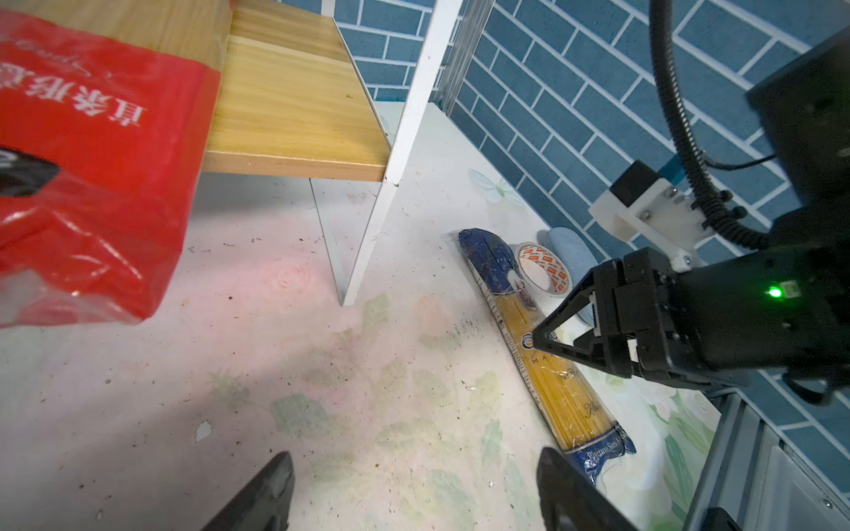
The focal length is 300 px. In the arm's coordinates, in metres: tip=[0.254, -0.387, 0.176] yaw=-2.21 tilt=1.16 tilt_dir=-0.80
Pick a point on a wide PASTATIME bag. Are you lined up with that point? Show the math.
Wide PASTATIME bag: at (110, 69)
Where the gripper would land if lowered vertically: (335, 496)
Error right in the image ≈ -0.130 m
Error up in the image ≈ 0.111 m
Image right, in the arm's axes = (cos(yaw), sin(yaw)) = (cos(-2.21), sin(-2.21)) = (-0.597, -0.803)
Image up, in the arm's axes = (-sin(yaw), cos(yaw)) = (0.803, -0.597)
Move = error right × image right + error up × image up = -0.130 × (-0.597, -0.803) + 0.111 × (0.803, -0.597) = (0.167, 0.038) m
Goal = tip + move = (0.254, -0.387) + (0.167, 0.038) = (0.421, -0.349) m
Distance to move = √(0.167² + 0.038²) = 0.171 m
Lined up (within 0.02 m)? 0.171 ≥ 0.02, so no
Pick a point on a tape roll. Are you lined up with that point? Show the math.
Tape roll: at (544, 271)
Where the gripper would land if lowered vertically: (335, 496)
Error right in the image ≈ 0.252 m
Error up in the image ≈ 0.257 m
Image right, in the arm's axes = (cos(yaw), sin(yaw)) = (cos(-2.21), sin(-2.21)) = (-0.597, -0.803)
Image up, in the arm's axes = (-sin(yaw), cos(yaw)) = (0.803, -0.597)
Move = error right × image right + error up × image up = 0.252 × (-0.597, -0.803) + 0.257 × (0.803, -0.597) = (0.056, -0.356) m
Goal = tip + move = (0.254, -0.387) + (0.056, -0.356) = (0.310, -0.743) m
Distance to move = √(0.056² + (-0.356)²) = 0.360 m
Lined up (within 0.02 m)? 0.360 ≥ 0.02, so no
